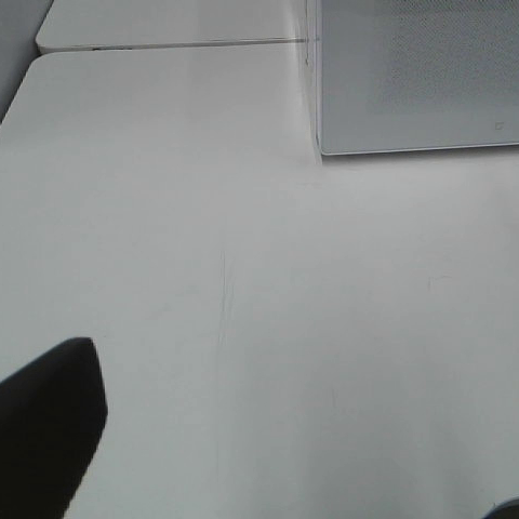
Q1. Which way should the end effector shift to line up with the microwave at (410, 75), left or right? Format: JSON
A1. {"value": "right"}

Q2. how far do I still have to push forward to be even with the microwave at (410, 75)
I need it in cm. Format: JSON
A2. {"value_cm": 37.8}

